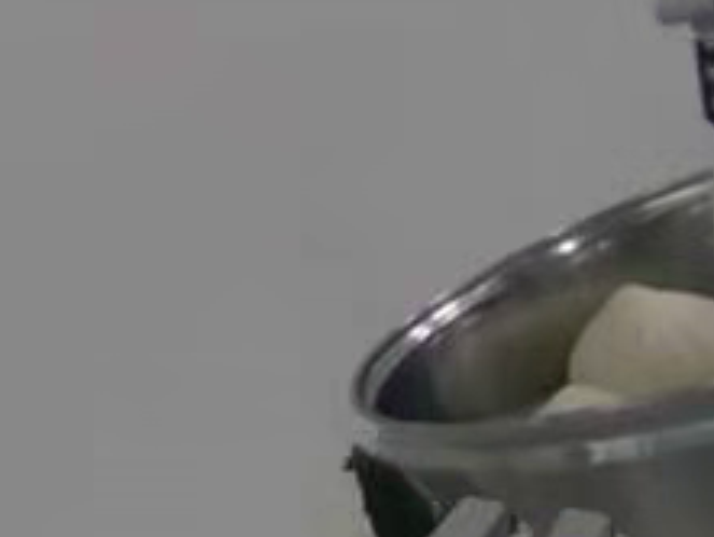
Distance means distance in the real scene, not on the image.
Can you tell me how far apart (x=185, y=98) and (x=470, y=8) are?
19.9 cm

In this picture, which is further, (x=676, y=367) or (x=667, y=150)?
(x=667, y=150)

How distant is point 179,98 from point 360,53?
0.402ft

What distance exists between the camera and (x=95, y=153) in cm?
64.2

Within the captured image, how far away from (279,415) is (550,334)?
215 millimetres

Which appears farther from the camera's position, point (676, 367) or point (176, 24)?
point (176, 24)

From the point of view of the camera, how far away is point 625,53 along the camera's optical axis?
2.503 feet

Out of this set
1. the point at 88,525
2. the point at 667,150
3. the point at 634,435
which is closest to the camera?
the point at 634,435

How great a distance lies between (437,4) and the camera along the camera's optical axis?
0.717 meters

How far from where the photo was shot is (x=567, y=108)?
29.55 inches

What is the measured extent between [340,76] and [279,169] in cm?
7.3

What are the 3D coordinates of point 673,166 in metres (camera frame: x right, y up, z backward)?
(0.204, 0.069, -0.778)

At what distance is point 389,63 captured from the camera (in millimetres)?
707

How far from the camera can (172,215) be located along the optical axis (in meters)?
0.661

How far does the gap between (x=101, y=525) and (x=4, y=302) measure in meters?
0.154

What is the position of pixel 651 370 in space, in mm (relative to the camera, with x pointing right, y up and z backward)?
(114, -40, -472)

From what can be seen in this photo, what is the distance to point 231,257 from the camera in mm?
677

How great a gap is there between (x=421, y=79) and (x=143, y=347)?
250 mm

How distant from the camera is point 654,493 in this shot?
321mm

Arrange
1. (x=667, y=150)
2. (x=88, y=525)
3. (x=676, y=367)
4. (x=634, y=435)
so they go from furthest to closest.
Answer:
(x=667, y=150)
(x=88, y=525)
(x=676, y=367)
(x=634, y=435)

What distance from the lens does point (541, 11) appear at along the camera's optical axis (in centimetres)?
74.1

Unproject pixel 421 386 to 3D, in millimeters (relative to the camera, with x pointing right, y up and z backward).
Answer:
(25, -51, -490)
